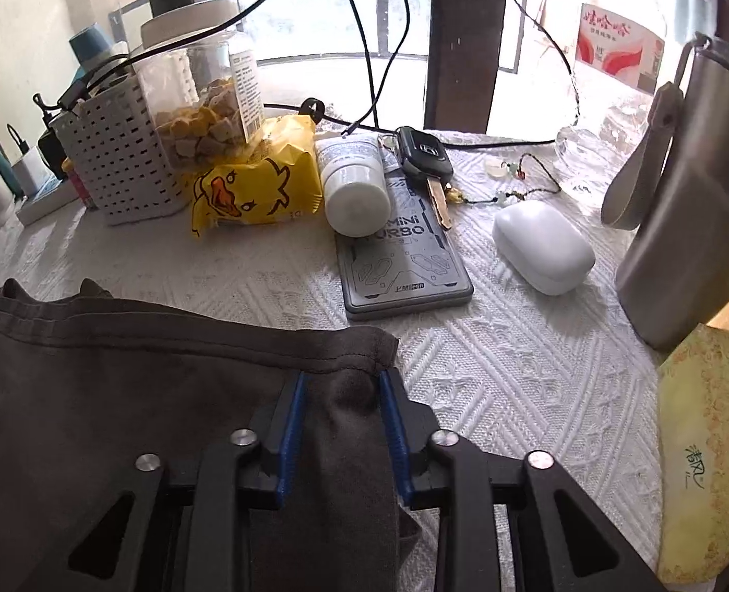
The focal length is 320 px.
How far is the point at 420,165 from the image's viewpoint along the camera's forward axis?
0.627ft

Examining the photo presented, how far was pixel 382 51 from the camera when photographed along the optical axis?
134.1cm

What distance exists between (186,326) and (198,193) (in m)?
0.079

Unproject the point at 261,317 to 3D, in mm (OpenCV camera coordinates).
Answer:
(-51, 11, 155)

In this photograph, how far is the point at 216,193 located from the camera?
0.545 feet

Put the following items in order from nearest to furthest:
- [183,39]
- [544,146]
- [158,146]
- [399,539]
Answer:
[399,539], [183,39], [158,146], [544,146]

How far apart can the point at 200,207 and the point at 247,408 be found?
4.62 inches

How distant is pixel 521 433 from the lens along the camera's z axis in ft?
0.378

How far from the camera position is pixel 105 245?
0.200 m

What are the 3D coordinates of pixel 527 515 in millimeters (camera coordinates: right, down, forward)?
(39, 51, 55)

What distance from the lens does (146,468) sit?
58mm

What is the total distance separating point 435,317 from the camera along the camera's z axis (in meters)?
0.151

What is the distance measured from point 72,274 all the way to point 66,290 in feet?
0.058

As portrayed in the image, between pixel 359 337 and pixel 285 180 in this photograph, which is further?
pixel 285 180

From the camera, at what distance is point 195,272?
0.176 meters

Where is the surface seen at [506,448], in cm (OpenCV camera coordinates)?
(5.9, 6.2, 11.2)

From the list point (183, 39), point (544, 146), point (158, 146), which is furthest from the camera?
point (544, 146)

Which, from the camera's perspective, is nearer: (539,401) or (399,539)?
(399,539)

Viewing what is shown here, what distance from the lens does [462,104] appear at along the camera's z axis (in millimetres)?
294

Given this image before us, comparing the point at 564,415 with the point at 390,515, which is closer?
the point at 390,515

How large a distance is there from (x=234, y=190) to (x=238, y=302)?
0.067 metres

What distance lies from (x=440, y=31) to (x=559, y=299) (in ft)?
0.904

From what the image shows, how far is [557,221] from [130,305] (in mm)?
248
